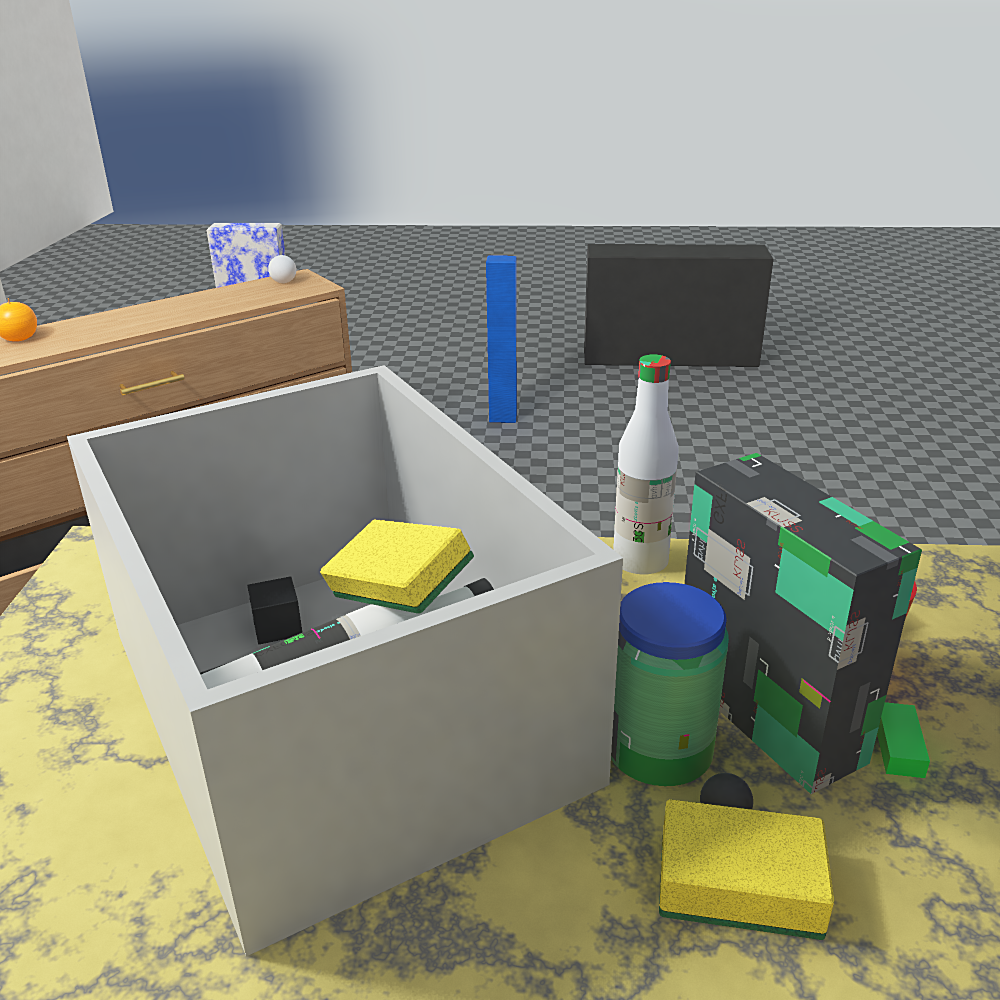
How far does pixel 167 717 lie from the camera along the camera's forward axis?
2.334 feet

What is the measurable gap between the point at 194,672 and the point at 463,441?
33.1 centimetres

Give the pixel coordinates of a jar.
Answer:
(668, 683)

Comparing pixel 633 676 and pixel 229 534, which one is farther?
pixel 229 534

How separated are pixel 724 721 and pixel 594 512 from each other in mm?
1869

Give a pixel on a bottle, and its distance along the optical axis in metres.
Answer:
[647, 474], 0.988 metres

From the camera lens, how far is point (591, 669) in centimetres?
72.0

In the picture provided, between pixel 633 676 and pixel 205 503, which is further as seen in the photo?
pixel 205 503

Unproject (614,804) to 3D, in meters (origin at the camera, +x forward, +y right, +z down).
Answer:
(0.779, 0.090, 0.240)

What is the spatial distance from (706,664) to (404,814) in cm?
24.3

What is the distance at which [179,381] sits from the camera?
1.881 metres

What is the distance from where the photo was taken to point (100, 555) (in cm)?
89.0

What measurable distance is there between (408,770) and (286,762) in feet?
0.308

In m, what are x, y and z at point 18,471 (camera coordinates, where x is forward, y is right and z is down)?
(1.769, -0.861, -0.051)

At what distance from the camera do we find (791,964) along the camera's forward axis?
658 mm

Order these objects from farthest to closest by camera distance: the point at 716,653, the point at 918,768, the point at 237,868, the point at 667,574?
the point at 667,574, the point at 918,768, the point at 716,653, the point at 237,868

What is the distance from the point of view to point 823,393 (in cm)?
337.0

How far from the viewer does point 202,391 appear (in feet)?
6.289

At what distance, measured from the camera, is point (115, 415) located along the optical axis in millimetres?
1833
